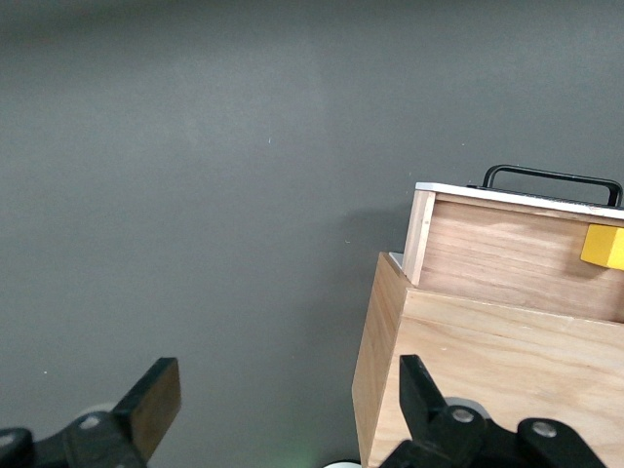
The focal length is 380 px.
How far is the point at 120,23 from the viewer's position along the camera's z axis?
0.575m

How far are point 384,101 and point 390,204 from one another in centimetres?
16.0

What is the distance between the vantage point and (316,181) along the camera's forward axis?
2.002 ft

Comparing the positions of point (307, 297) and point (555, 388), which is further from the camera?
point (307, 297)

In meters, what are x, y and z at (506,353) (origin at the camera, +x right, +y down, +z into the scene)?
(0.219, 0.132, 0.429)

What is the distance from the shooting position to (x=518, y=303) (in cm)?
50.6

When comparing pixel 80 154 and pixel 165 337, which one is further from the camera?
pixel 165 337

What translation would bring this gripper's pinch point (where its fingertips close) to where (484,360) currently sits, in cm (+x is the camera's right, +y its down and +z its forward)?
(20.5, 7.8, 26.7)

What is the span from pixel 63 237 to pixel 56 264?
52mm

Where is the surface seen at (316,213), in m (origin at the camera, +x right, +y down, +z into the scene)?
(0.002, -0.041, 0.619)

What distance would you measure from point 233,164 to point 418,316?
372 mm

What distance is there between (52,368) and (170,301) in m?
0.261

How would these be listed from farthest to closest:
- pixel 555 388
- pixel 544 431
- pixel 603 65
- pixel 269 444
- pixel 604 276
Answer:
pixel 269 444 → pixel 603 65 → pixel 604 276 → pixel 555 388 → pixel 544 431

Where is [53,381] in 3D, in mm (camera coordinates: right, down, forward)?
(-480, 263, 686)

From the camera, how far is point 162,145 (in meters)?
0.606

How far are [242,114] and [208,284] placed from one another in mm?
286

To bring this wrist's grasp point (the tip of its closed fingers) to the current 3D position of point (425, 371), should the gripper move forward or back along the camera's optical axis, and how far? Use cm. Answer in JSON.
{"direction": "back", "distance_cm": 2.9}

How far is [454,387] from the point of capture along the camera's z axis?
43.9 centimetres

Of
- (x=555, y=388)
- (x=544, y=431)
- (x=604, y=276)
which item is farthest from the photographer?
(x=604, y=276)

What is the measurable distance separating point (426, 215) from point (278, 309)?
0.322m

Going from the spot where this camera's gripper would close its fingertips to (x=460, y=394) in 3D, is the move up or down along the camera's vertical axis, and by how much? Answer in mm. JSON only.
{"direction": "down", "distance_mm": 121}

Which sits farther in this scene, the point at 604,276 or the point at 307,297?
the point at 307,297

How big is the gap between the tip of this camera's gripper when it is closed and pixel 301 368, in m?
0.532

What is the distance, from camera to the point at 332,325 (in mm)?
653

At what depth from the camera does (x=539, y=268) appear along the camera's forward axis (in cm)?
49.9

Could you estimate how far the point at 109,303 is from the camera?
0.657 m

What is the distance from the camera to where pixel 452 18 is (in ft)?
1.844
